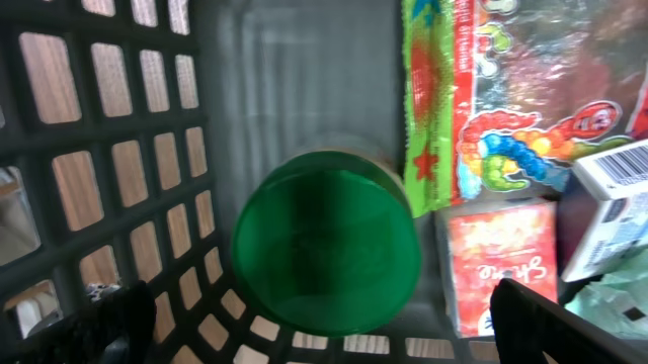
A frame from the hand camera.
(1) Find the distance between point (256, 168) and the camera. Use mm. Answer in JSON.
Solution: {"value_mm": 198}
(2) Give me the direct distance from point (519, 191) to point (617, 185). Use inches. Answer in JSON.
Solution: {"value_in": 1.7}
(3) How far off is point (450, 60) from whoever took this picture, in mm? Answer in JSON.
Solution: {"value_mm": 147}
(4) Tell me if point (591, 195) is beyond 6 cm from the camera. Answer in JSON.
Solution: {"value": true}
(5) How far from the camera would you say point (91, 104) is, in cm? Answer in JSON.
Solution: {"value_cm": 11.2}
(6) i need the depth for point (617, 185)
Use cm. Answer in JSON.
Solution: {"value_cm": 12.0}
